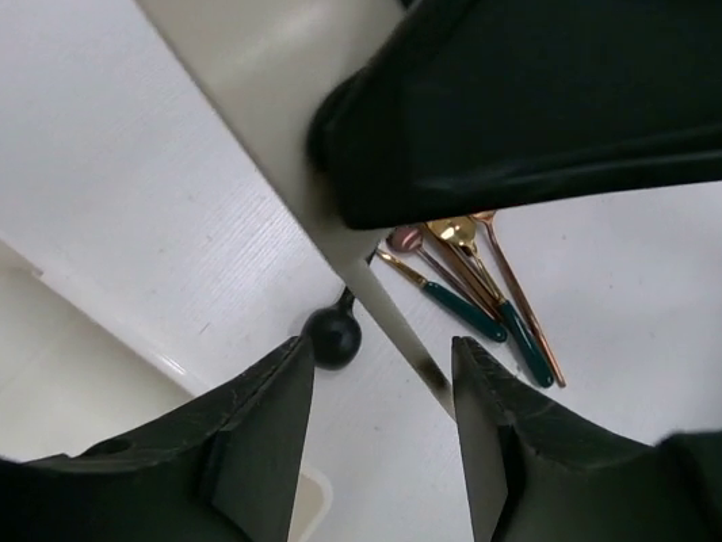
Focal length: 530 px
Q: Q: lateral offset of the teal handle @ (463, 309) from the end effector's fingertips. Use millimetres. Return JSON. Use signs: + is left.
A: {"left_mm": -59}
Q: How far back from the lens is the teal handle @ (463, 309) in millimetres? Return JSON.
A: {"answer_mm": 434}
